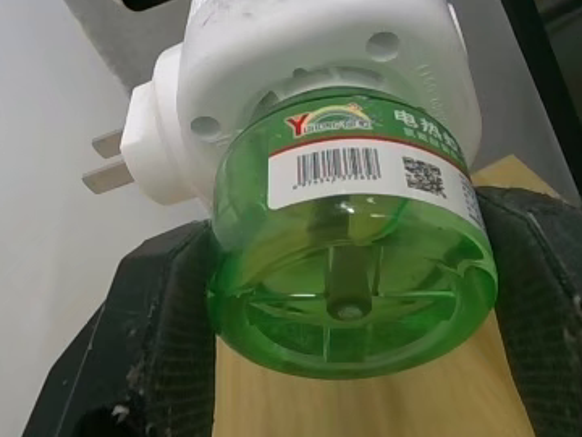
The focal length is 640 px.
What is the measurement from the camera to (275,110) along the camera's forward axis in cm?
10.0

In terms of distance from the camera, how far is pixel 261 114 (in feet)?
0.346

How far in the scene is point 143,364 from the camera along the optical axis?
67 millimetres

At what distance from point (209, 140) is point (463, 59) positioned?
0.047m

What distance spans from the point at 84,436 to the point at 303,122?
5.2 centimetres

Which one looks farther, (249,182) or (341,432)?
(341,432)

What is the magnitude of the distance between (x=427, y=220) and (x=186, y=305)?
0.108ft

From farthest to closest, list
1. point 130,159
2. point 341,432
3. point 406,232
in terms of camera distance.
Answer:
point 341,432 > point 130,159 > point 406,232

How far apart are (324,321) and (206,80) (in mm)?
45

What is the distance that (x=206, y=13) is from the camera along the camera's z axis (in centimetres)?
11.4

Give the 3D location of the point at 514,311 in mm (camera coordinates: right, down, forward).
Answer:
(30, 12, 86)

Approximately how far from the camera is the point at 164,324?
73mm

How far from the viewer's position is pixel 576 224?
80mm

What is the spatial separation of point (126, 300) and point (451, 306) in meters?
0.045

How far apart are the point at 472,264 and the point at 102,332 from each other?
47 mm

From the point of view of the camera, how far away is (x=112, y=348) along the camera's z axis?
69 millimetres

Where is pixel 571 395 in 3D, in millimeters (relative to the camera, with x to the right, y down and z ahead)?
(30, 19, 69)

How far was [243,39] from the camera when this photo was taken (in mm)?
103

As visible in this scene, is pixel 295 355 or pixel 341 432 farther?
pixel 341 432

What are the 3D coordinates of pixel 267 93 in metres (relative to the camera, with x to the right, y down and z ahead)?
(-0.004, -0.021, 0.106)

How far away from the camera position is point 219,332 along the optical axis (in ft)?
0.319

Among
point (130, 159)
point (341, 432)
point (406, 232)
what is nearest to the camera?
point (406, 232)
